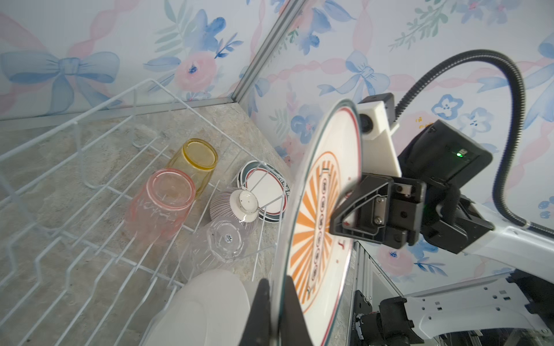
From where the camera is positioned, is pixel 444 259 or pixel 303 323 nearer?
pixel 303 323

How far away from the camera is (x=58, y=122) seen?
33.1cm

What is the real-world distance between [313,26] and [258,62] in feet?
0.671

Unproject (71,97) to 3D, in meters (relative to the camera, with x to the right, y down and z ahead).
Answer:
(-0.357, -0.134, 0.344)

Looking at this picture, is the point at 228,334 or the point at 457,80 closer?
the point at 228,334

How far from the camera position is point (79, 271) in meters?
0.253

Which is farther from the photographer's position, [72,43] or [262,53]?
[262,53]

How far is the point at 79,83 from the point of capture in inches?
13.28

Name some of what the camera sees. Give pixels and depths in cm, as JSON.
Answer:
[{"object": "pink tumbler", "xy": [163, 197], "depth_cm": 25.8}]

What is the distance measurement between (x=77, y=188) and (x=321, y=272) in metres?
0.369

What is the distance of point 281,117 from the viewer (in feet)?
2.429

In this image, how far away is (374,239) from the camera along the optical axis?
20.2cm

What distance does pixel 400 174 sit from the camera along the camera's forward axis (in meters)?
0.215

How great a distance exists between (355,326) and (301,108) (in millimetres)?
641

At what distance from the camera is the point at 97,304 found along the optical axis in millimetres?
248

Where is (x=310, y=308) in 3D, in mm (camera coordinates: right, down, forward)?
(29, 93, 147)

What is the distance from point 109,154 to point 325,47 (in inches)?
24.47

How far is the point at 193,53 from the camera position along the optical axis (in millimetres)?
472
